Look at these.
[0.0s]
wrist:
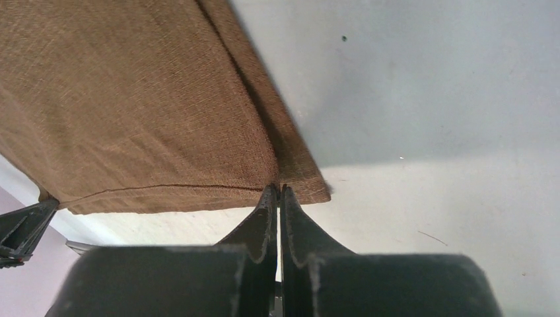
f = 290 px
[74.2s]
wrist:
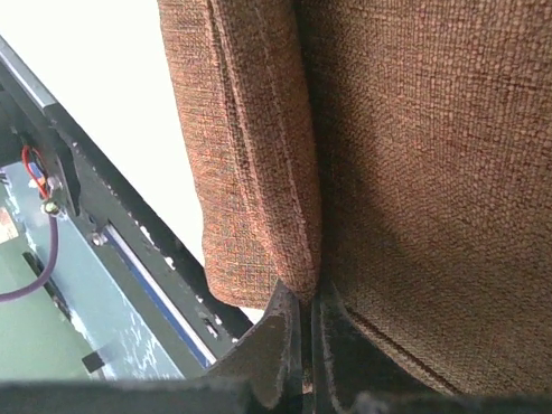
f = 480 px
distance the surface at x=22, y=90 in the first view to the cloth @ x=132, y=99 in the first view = 4.8 inches.
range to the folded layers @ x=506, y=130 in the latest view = 3.2 inches.
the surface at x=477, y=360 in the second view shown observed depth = 4.2 inches.
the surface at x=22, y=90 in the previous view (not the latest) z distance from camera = 8.7 inches.
